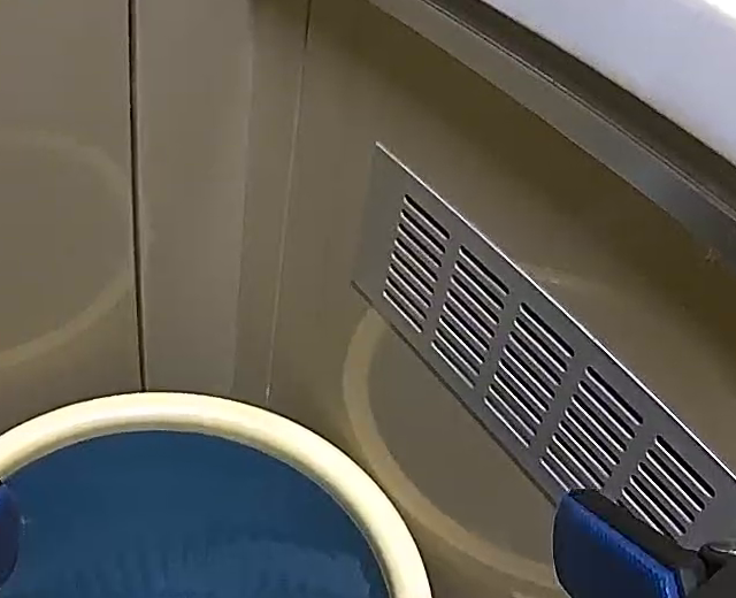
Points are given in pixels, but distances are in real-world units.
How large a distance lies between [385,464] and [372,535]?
0.133 feet

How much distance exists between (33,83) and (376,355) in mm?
217

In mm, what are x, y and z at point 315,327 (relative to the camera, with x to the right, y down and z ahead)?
(-29, 16, 487)

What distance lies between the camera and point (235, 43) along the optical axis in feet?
1.42

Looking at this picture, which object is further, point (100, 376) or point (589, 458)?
point (100, 376)

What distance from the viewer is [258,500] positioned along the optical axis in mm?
523

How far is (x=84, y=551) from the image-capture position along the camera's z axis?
1.809ft

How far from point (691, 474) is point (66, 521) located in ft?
1.31

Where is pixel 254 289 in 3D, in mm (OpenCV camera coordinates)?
(-70, -6, 534)

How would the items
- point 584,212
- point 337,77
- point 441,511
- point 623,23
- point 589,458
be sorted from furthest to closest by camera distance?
point 441,511
point 337,77
point 589,458
point 584,212
point 623,23

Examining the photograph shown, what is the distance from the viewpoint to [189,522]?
1.839 feet

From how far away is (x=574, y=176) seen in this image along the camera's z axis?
291 mm

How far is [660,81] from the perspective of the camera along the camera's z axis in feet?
0.73

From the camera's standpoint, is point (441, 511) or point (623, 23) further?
point (441, 511)

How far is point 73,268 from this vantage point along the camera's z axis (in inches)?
18.19

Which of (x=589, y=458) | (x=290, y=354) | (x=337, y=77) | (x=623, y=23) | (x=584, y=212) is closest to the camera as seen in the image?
(x=623, y=23)

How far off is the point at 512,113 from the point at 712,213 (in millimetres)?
90

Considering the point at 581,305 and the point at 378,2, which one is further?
the point at 378,2

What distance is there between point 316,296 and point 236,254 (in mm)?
83

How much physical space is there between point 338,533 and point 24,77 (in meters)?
0.30

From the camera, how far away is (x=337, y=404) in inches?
19.57

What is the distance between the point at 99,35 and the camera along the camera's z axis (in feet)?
1.25

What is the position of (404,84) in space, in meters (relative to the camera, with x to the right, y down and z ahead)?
(0.016, -0.089, 0.351)
